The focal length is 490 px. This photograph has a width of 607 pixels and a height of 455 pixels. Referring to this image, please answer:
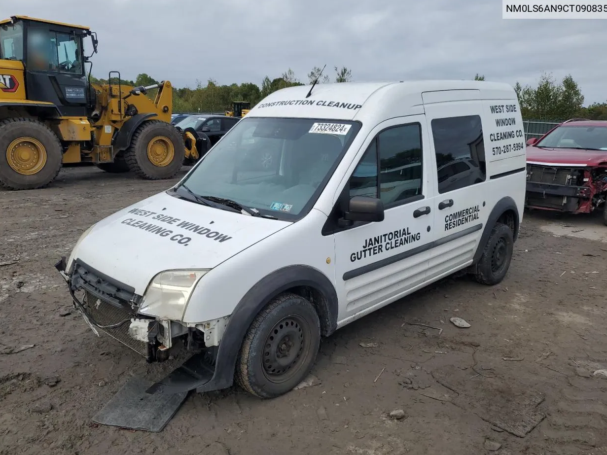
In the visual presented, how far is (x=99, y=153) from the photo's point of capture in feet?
38.1

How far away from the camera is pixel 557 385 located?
3543mm

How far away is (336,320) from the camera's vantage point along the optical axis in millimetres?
3546

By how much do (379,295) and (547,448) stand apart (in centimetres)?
150

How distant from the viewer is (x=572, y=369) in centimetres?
377

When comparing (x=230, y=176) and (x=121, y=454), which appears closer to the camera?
(x=121, y=454)

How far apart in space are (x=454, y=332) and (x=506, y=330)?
501mm

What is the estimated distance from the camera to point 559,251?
22.8ft

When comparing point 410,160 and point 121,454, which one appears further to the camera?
point 410,160

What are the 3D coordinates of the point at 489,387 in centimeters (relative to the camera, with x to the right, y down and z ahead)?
(132, 114, 349)

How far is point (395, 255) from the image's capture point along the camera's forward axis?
3.87 meters

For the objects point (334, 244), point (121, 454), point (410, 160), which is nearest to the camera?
point (121, 454)

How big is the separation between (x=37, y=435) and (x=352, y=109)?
300 centimetres

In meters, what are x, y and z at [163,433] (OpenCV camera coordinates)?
(-0.83, 1.23, 2.92)

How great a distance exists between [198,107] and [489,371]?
3641cm

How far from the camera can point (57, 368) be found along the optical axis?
3566 millimetres

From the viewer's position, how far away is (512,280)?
226 inches

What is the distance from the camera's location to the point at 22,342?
12.8 feet

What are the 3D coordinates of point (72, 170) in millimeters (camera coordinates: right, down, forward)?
(-6553, -1610, 13953)

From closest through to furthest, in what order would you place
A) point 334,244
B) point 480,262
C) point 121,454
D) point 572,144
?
point 121,454, point 334,244, point 480,262, point 572,144

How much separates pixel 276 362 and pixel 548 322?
9.30 ft

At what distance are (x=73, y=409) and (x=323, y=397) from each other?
161 cm

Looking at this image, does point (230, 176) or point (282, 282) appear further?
point (230, 176)
